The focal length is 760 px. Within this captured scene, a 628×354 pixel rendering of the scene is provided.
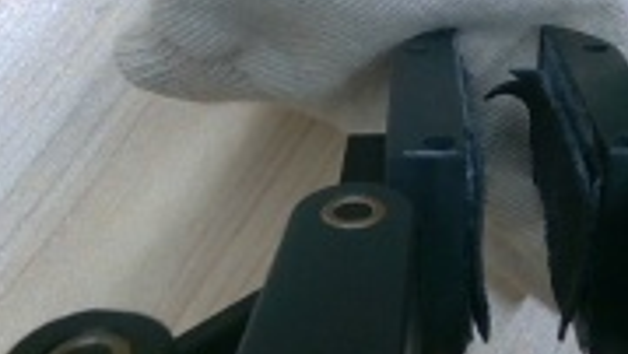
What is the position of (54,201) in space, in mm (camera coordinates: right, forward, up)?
(-42, 138, -4)

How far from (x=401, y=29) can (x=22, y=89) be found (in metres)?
0.078

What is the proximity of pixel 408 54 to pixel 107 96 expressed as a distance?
71mm

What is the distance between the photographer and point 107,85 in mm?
139

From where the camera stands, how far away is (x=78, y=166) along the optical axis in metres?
0.138

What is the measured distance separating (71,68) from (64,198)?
2.2cm

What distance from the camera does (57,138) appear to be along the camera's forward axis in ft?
0.455

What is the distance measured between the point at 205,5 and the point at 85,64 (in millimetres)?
61

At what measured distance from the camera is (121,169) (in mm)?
138

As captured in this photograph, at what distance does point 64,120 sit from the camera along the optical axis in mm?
139

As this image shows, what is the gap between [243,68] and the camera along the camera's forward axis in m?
0.095

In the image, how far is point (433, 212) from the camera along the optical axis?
0.067 m

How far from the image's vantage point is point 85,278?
5.39 inches

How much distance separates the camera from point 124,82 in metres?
0.140

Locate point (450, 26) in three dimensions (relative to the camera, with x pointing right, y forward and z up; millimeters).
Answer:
(17, 90, 18)

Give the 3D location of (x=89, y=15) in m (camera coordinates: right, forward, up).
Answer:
(-0.039, 0.140, 0.029)

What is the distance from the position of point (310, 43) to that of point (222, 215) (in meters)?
0.056

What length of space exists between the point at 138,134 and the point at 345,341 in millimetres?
93
